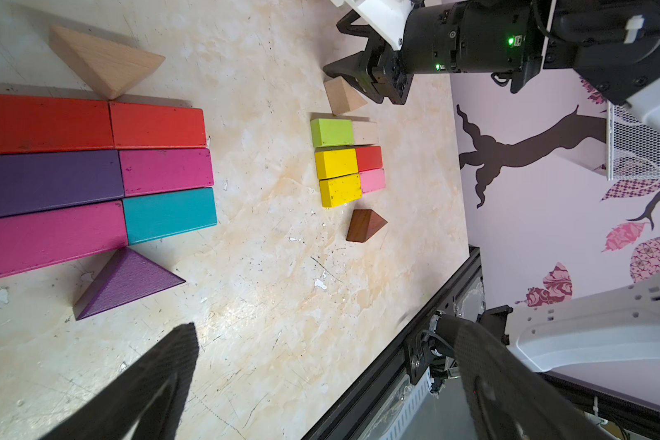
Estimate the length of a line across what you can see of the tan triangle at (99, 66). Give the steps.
Physical span ≈ 3.1 cm
Endpoints: (93, 90), (108, 40)
Span in pixels = √((108 − 93)² + (90 − 40)²) = 52 px
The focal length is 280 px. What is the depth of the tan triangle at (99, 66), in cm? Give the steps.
Distance from the camera = focal length × physical span / span in pixels = 280 × 3.1 / 52 = 16.7 cm
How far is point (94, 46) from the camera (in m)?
0.160
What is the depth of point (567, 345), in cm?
32.2
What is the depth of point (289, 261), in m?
0.289
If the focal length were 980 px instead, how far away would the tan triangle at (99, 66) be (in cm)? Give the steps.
Distance from the camera = focal length × physical span / span in pixels = 980 × 3.1 / 52 = 58.4 cm
